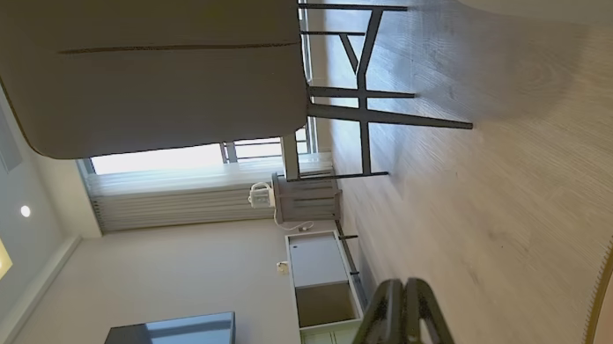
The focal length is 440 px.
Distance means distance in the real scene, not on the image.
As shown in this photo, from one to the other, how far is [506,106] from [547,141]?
0.583 ft

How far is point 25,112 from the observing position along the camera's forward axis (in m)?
0.89

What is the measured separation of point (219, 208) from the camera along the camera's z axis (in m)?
3.88

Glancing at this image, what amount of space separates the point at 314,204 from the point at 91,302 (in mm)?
1678

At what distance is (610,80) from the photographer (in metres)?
0.58

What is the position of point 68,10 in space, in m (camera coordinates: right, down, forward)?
(-0.398, -0.274, 0.861)

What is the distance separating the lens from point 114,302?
3.17 m

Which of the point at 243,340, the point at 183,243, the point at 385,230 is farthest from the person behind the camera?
the point at 183,243

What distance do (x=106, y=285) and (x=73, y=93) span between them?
9.242 ft

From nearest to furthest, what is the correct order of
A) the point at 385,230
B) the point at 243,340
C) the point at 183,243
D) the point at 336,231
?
the point at 385,230
the point at 243,340
the point at 336,231
the point at 183,243

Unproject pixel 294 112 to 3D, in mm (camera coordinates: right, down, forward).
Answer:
(-22, -138, 1047)

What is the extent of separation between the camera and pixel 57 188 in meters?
3.83

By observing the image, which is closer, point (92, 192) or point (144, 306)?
point (144, 306)

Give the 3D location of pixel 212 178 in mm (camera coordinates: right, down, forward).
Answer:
(-749, 58, 3824)

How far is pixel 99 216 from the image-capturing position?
12.939 feet

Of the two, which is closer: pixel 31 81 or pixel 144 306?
pixel 31 81

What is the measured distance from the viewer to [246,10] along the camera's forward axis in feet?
3.08

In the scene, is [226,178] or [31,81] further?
[226,178]

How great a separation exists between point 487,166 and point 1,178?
3.45m

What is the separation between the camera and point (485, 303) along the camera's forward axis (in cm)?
106.1

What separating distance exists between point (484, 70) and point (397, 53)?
79.0 centimetres

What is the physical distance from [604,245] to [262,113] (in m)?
0.74

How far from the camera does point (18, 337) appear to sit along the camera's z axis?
295.8cm
